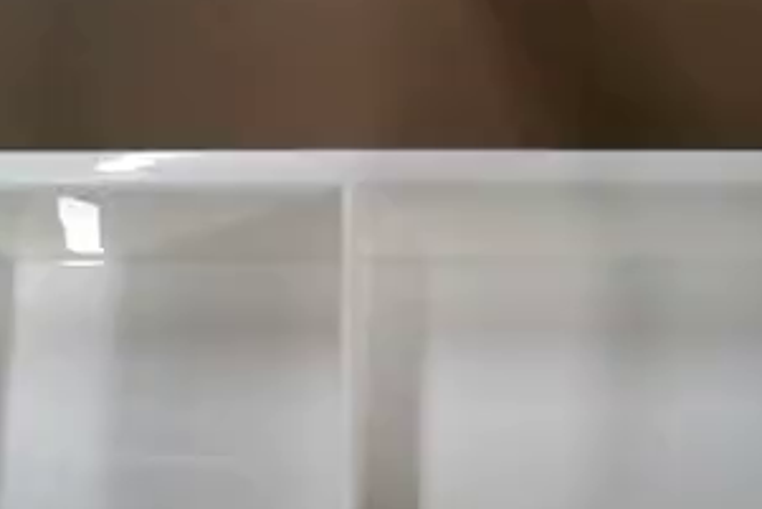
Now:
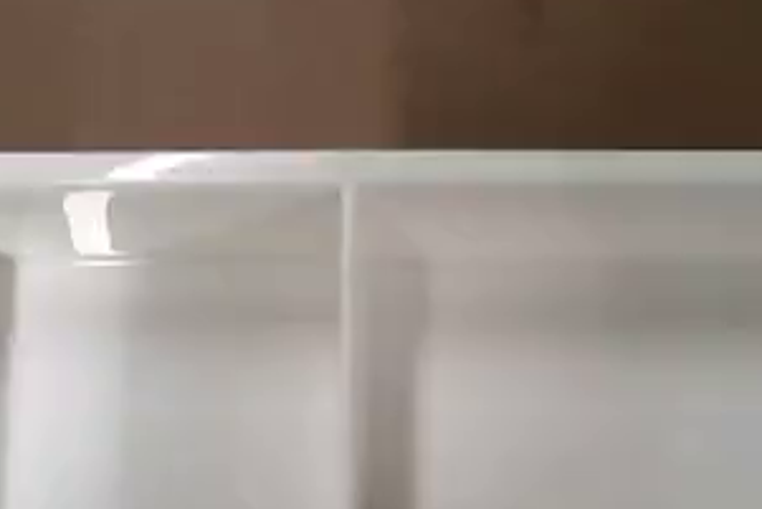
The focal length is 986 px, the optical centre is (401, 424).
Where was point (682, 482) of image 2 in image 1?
out of view
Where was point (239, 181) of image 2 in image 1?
moved
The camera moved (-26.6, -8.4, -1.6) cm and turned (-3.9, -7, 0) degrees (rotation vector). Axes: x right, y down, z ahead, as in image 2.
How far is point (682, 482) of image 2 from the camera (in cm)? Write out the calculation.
Match in image 1: out of view, so can't triangulate
Estimated depth ≈ 19.5 cm
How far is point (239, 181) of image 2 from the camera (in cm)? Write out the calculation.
Match in image 1: it moved, so can't triangulate
Estimated depth ≈ 17.0 cm
